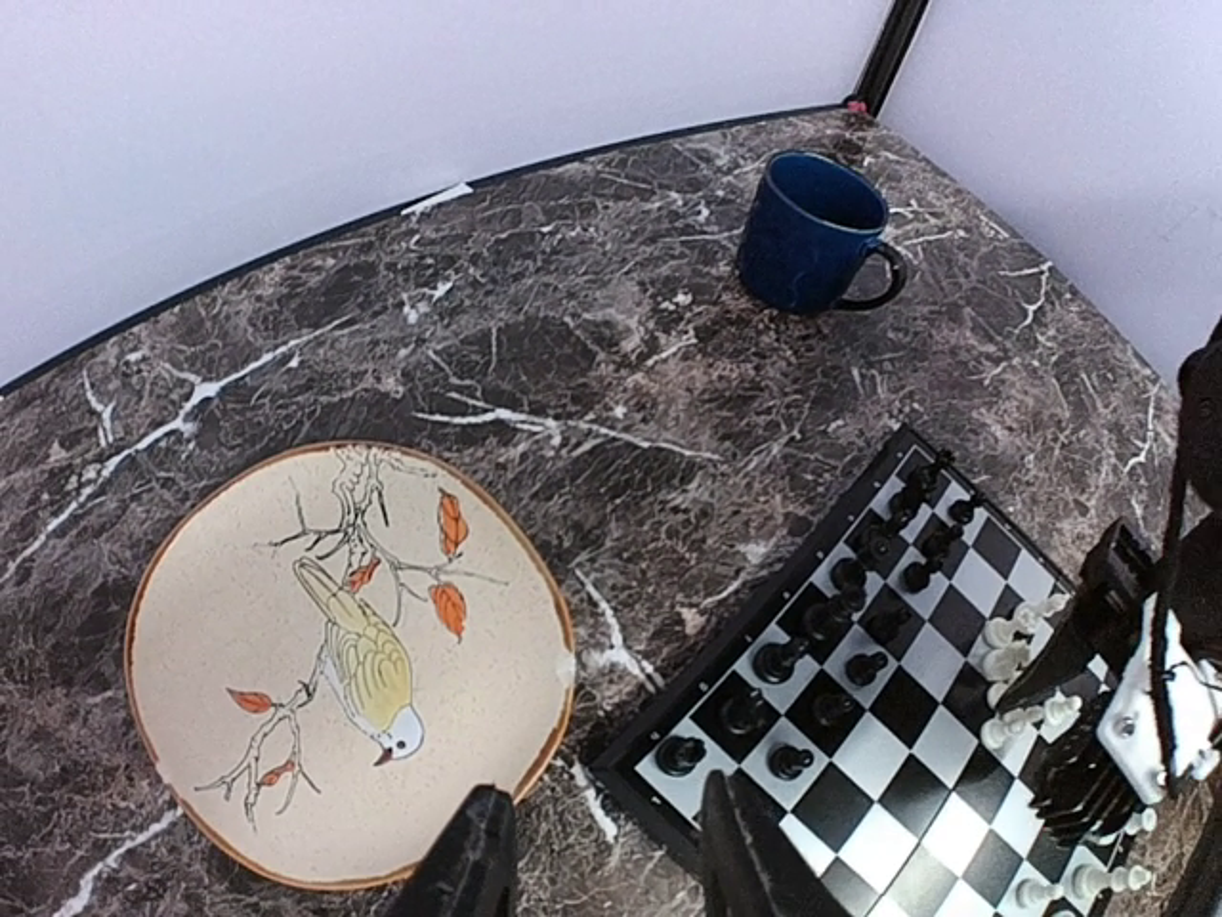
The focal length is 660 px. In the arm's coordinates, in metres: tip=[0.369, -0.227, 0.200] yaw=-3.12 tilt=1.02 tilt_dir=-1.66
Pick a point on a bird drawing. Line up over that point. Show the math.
Bird drawing: pixel (365, 660)
Where the gripper would land: (534, 834)
Error right in the image ≈ -0.076 m
Error up in the image ≈ 0.071 m
Image right, in the arm's axes = (cos(yaw), sin(yaw)) = (cos(-3.12), sin(-3.12)) = (-1.000, -0.022)
Image up, in the arm's axes = (-sin(yaw), cos(yaw)) = (0.022, -1.000)
Move = error right × image right + error up × image up = -0.076 × (-1.000, -0.022) + 0.071 × (0.022, -1.000) = (0.078, -0.069) m
New position = tip + move = (0.369, -0.227) + (0.078, -0.069) = (0.447, -0.296) m
Length of the move = √(0.078² + (-0.069)²) = 0.104 m
Lined up before the move (within 0.02 m)? 0.104 ≥ 0.02, so no
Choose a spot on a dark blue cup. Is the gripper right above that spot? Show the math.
Dark blue cup: pixel (812, 230)
Where the gripper would land: (534, 834)
Error right in the image ≈ 0.152 m
Error up in the image ≈ 0.319 m
Image right, in the arm's axes = (cos(yaw), sin(yaw)) = (cos(-3.12), sin(-3.12)) = (-1.000, -0.022)
Image up, in the arm's axes = (-sin(yaw), cos(yaw)) = (0.022, -1.000)
Move = error right × image right + error up × image up = 0.152 × (-1.000, -0.022) + 0.319 × (0.022, -1.000) = (-0.145, -0.322) m
New position = tip + move = (0.369, -0.227) + (-0.145, -0.322) = (0.224, -0.549) m
Length of the move = √((-0.145)² + (-0.322)²) = 0.353 m
Lined up (within 0.02 m)? 0.353 ≥ 0.02, so no
